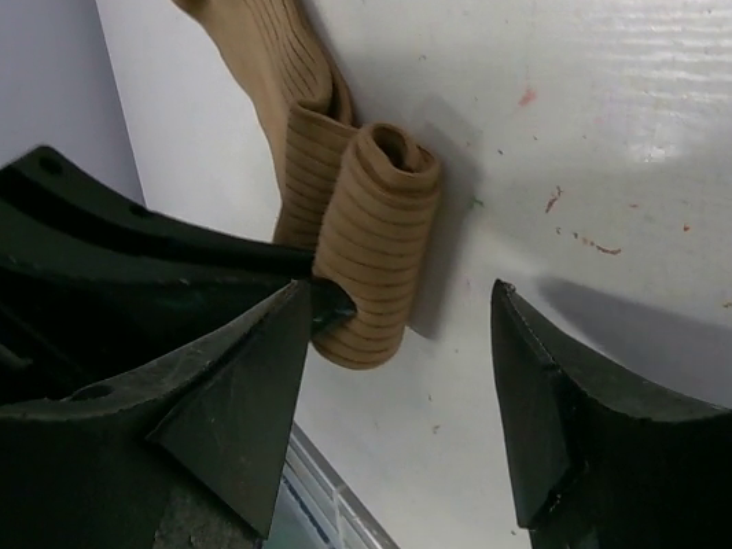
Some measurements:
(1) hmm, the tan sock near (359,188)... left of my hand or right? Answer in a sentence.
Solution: In the photo, the tan sock near (359,188) is found to the left of the gripper.
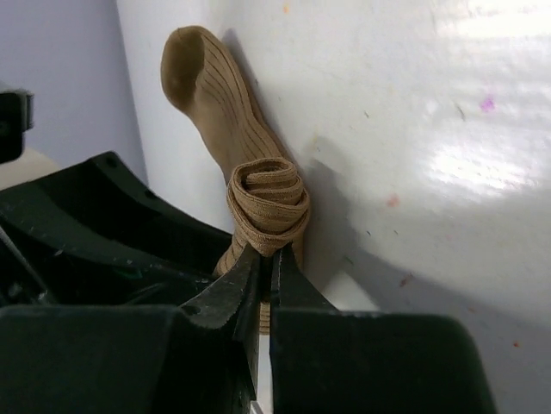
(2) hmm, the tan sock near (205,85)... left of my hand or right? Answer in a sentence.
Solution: In the photo, the tan sock near (205,85) is found to the left of the gripper.
